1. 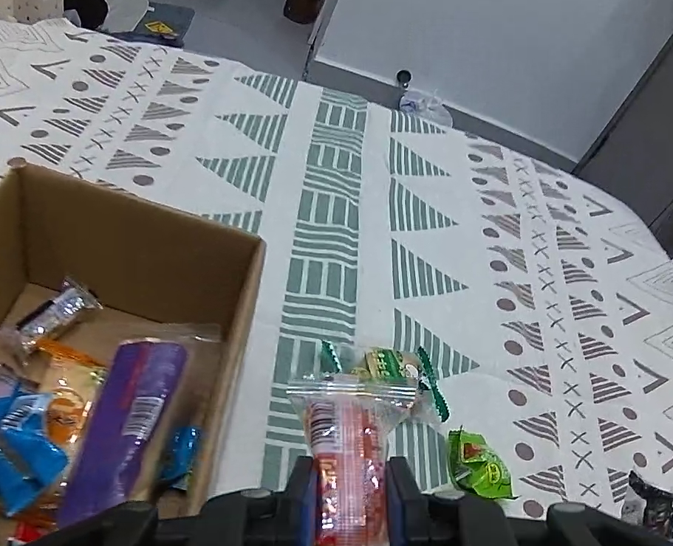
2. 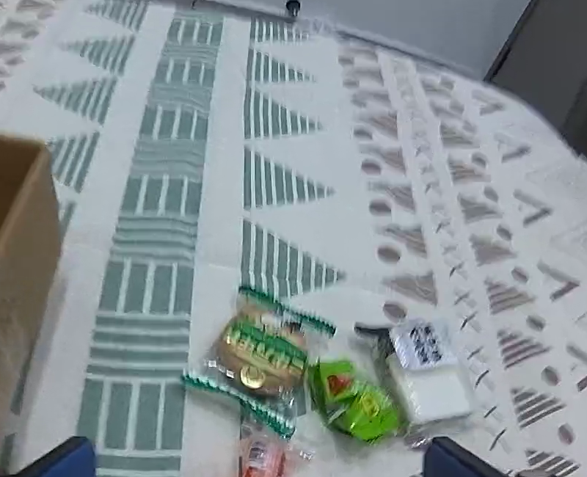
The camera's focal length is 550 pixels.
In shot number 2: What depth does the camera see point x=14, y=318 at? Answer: Measured from the camera, point x=14, y=318 is 207 mm away.
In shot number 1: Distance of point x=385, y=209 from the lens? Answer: The camera depth at point x=385, y=209 is 499 mm.
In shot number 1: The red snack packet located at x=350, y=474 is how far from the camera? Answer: The estimated depth of the red snack packet located at x=350, y=474 from the camera is 133 mm.
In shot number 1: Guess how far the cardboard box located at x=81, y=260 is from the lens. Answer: The estimated depth of the cardboard box located at x=81, y=260 from the camera is 303 mm.
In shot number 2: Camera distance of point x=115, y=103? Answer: Judging by eye, point x=115, y=103 is 423 mm from the camera.
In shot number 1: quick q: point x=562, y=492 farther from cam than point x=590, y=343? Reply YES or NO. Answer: NO
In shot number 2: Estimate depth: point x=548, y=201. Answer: Judging by eye, point x=548, y=201 is 491 mm from the camera.
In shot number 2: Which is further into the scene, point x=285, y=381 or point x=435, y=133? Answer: Looking at point x=285, y=381 and point x=435, y=133, the one further back is point x=435, y=133.
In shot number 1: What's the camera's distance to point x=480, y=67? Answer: The distance from the camera to point x=480, y=67 is 1488 mm.
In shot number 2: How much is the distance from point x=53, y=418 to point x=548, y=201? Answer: The Euclidean distance from point x=53, y=418 to point x=548, y=201 measures 462 mm.
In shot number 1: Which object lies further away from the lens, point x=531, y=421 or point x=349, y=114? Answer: Depth comparison of point x=531, y=421 and point x=349, y=114: the farther is point x=349, y=114.
